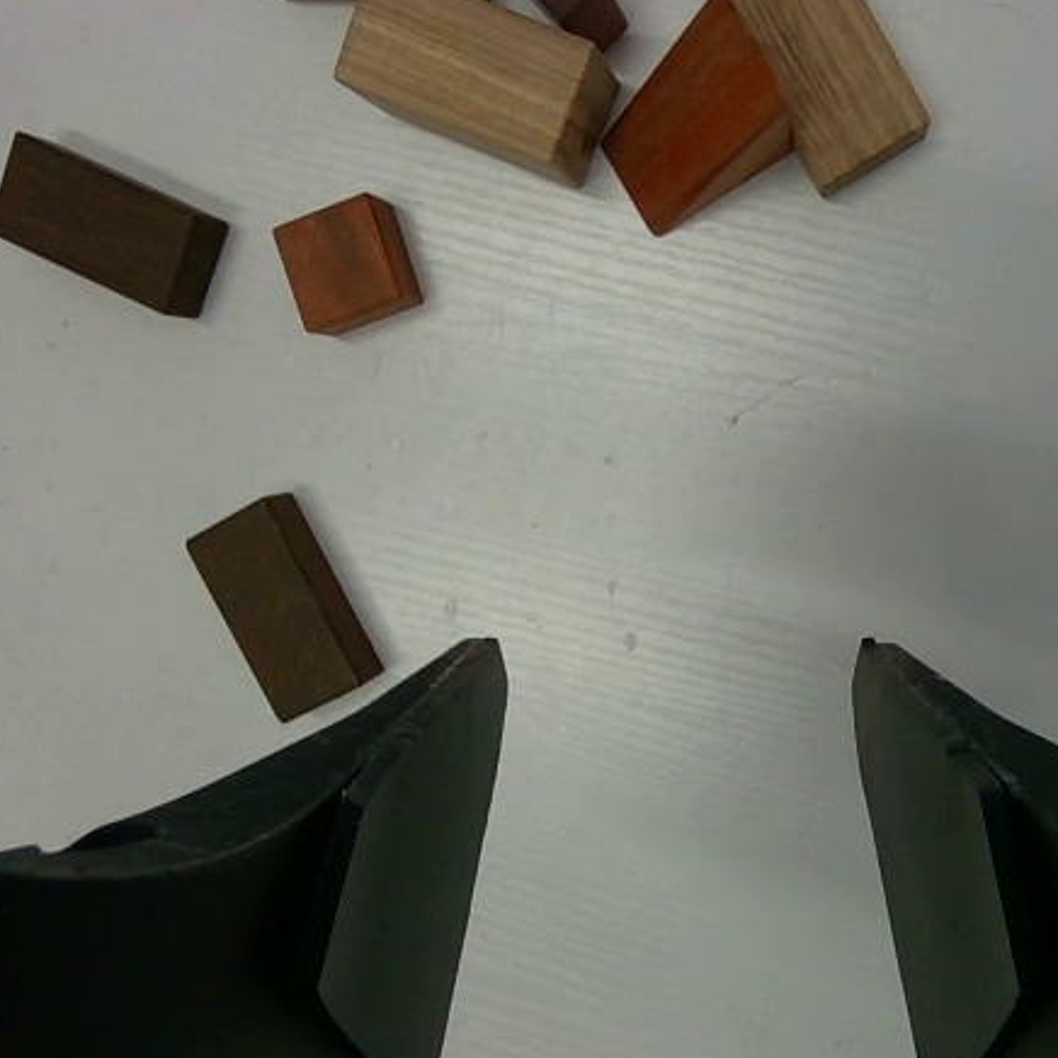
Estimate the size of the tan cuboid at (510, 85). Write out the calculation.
Real span ≈ 6.4 cm
Endpoints: (351, 22), (606, 124)
Apparent span = √((606 − 351)² + (124 − 22)²) = 275 px
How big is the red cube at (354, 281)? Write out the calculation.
Real span ≈ 3.2 cm
Endpoints: (326, 206), (370, 324)
Apparent span = √((370 − 326)² + (324 − 206)²) = 126 px
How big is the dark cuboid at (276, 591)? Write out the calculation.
Real span ≈ 5.9 cm
Endpoints: (235, 512), (333, 699)
Apparent span = √((333 − 235)² + (699 − 512)²) = 211 px
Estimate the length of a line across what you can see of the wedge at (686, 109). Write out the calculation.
Real span ≈ 3.3 cm
Endpoints: (658, 66), (736, 185)
Apparent span = √((736 − 658)² + (185 − 66)²) = 142 px
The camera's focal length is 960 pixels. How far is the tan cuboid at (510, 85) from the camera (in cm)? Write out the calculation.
Depth = focal length × real span / apparent span = 960 × 6.4 / 275 = 22.3 cm
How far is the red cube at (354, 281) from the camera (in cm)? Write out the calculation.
Depth = focal length × real span / apparent span = 960 × 3.2 / 126 = 24.4 cm
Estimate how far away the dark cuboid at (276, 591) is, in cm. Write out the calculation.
Depth = focal length × real span / apparent span = 960 × 5.9 / 211 = 26.8 cm
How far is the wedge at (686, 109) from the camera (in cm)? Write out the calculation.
Depth = focal length × real span / apparent span = 960 × 3.3 / 142 = 22.3 cm
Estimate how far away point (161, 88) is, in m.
0.265
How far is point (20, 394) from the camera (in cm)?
28.4
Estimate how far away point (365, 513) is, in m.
0.273
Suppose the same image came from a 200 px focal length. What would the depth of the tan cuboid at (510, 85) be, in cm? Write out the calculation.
Depth = focal length × real span / apparent span = 200 × 6.4 / 275 = 4.7 cm
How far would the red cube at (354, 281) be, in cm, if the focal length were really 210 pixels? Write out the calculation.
Depth = focal length × real span / apparent span = 210 × 3.2 / 126 = 5.3 cm
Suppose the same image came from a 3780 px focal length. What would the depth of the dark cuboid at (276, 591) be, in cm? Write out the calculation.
Depth = focal length × real span / apparent span = 3780 × 5.9 / 211 = 105.7 cm
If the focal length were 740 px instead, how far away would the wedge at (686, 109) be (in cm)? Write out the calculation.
Depth = focal length × real span / apparent span = 740 × 3.3 / 142 = 17.2 cm
